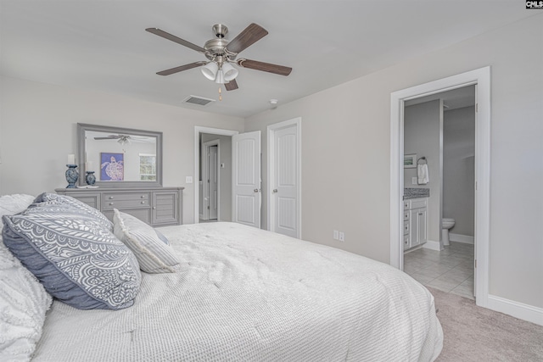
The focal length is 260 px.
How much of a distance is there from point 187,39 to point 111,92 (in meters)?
2.18

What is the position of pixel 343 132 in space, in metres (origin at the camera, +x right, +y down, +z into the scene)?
(0.97, -0.66, 3.56)

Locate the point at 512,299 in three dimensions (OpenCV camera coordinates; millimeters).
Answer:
(2003, 989, 2184)

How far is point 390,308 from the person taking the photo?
4.04 feet

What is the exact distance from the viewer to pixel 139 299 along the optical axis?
1028 mm

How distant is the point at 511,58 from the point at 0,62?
499cm

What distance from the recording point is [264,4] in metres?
1.91

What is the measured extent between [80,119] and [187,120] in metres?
1.56

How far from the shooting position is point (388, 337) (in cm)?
118

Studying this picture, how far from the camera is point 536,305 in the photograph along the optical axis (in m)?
2.07

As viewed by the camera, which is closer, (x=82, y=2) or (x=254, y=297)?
(x=254, y=297)

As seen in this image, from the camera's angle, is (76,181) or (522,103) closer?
(522,103)

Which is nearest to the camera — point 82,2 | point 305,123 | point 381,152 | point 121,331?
point 121,331

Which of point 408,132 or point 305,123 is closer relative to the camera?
point 305,123

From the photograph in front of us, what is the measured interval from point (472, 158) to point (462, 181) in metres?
0.45

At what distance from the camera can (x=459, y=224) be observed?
498 cm

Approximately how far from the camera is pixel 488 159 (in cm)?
229

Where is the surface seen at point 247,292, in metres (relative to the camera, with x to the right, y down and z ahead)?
(-0.10, 0.47, 1.10)

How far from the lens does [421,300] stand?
1.40m

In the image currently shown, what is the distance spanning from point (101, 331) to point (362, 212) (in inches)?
119

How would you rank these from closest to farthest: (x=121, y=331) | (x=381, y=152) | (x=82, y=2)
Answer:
(x=121, y=331) → (x=82, y=2) → (x=381, y=152)

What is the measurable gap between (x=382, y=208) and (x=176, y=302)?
2.70 metres

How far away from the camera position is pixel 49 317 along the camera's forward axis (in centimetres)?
88
